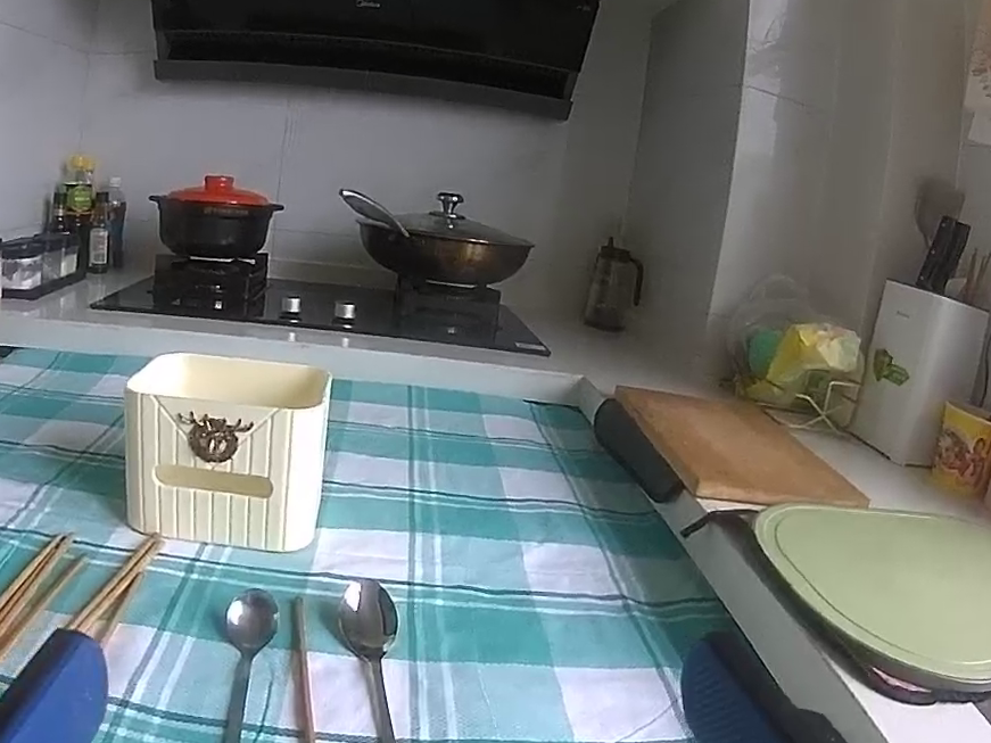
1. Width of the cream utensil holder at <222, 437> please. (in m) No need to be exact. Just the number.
0.16
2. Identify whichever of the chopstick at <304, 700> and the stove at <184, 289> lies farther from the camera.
stove
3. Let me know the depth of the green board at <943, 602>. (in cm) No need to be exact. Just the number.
42
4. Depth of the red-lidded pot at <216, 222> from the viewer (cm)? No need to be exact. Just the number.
117
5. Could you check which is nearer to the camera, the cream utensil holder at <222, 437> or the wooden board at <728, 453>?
cream utensil holder
